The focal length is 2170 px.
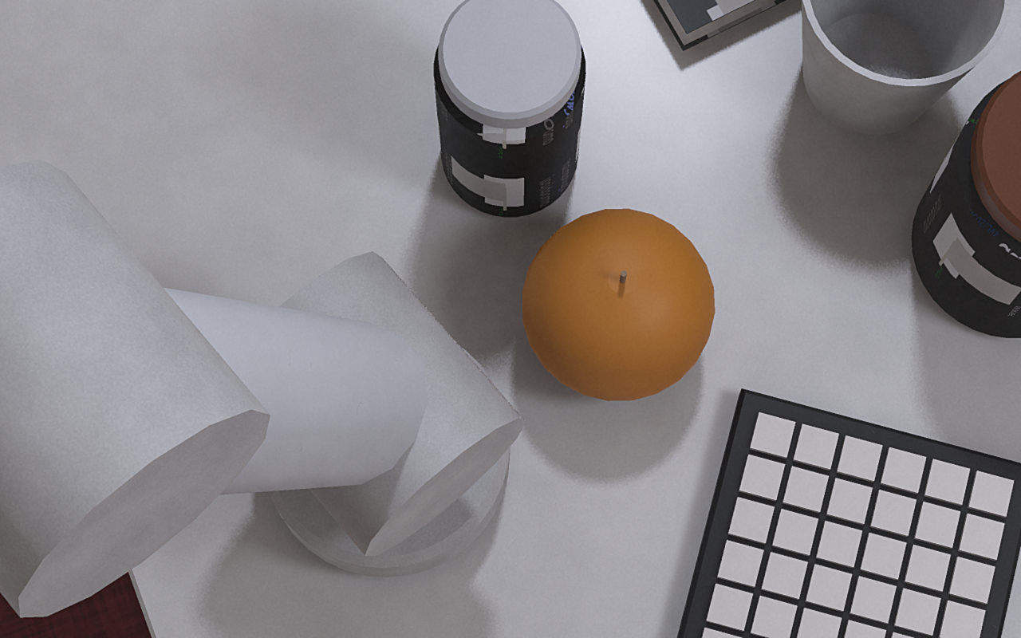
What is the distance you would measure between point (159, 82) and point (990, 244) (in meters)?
0.379

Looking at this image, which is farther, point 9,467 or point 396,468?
point 396,468

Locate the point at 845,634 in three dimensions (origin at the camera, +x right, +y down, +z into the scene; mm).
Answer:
(139, 131, 903)

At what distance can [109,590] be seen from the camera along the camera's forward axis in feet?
5.448

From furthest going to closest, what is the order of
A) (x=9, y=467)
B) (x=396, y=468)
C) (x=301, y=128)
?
(x=301, y=128), (x=396, y=468), (x=9, y=467)

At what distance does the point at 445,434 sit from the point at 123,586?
0.924 meters

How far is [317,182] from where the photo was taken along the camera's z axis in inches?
38.21

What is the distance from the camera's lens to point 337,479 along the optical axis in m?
0.753

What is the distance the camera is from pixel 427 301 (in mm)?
956

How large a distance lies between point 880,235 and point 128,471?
0.523 meters

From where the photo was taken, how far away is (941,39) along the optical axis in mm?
966

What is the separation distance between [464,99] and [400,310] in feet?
0.298

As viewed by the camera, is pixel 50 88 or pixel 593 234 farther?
pixel 50 88

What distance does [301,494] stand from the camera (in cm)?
89.8

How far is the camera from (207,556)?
36.50 inches

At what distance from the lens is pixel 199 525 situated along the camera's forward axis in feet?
3.052

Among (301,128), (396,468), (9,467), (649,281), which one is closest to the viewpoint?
(9,467)

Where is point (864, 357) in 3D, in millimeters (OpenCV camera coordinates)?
(155, 17, 950)

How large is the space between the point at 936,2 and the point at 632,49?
0.136 metres

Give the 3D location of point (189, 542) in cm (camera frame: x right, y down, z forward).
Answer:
(-13.7, 9.6, 92.8)

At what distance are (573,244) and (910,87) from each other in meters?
0.151

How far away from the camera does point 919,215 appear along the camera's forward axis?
94.3 centimetres
